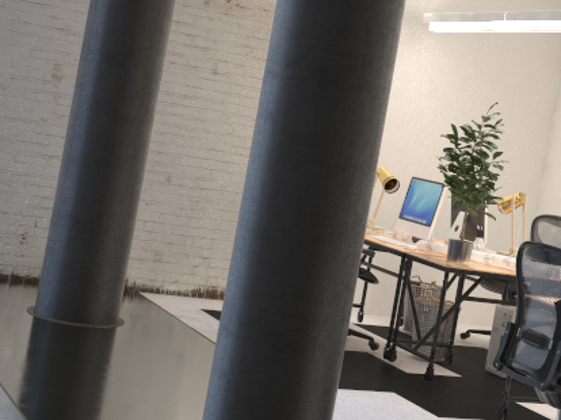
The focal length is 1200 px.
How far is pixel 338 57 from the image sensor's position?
469 cm

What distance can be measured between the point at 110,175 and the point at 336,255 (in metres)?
3.09

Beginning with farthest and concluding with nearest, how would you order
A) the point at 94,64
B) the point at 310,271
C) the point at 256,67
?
the point at 256,67 > the point at 94,64 > the point at 310,271

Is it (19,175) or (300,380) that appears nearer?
(300,380)

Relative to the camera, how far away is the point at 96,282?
25.1 feet

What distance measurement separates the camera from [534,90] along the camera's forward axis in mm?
10444

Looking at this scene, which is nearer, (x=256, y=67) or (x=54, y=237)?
(x=54, y=237)

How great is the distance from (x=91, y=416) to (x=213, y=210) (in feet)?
13.1

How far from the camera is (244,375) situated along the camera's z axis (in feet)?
15.8

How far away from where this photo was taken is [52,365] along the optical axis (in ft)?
21.1

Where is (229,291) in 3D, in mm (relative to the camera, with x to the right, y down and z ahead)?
(-202, 328, 4923)

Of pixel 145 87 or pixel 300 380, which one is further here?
pixel 145 87

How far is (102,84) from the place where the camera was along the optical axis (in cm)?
754

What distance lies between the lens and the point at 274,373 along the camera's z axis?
4782 mm

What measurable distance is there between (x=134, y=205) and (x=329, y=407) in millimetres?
3142

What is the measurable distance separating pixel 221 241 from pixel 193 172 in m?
0.60

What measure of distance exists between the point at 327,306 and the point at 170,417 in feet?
4.24

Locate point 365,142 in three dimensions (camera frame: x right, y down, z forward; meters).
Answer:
(0.34, -0.27, 4.79)

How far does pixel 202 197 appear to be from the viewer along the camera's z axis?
369 inches

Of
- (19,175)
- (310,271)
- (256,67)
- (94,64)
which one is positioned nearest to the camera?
(310,271)

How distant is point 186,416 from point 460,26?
14.7 ft

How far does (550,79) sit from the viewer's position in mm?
10494

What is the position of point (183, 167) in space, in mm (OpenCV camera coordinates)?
(-735, -330, 9270)
